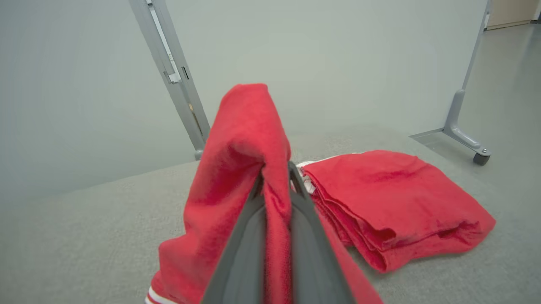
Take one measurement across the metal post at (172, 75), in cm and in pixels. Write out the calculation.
Real size ≈ 8.1 cm
Endpoints: (163, 80), (189, 69)
Size in the image = √((189 − 163)² + (80 − 69)²) = 28 px
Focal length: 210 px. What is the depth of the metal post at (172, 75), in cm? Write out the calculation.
Distance from the camera = focal length × real size / size in the image = 210 × 8.1 / 28 = 60.8 cm
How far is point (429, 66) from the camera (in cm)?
71.6
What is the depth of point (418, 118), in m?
0.83
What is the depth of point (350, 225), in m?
0.19
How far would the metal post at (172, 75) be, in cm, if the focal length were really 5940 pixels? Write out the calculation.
Distance from the camera = focal length × real size / size in the image = 5940 × 8.1 / 28 = 1718.4 cm
